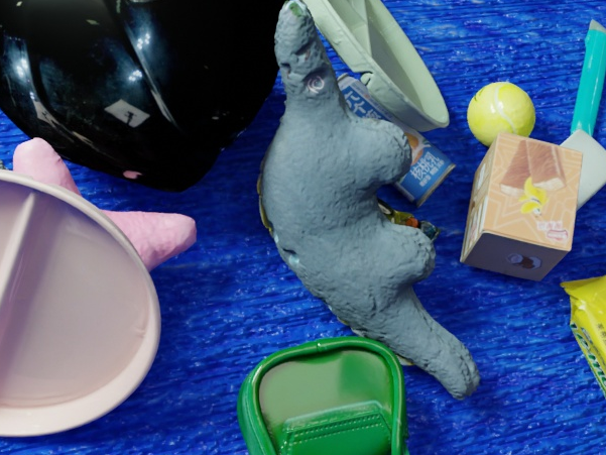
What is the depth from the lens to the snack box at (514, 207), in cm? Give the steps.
Edge pixels: (536, 139), (509, 275)
Physical span parallel to the image plane ≈ 12.3 cm
Span in pixels = √((536 - 509)² + (275 - 139)²) = 139 px
Focal length ≈ 930 px
Depth = focal length · physical span / span in pixels = 930 · 12.3 / 139 = 82.3 cm
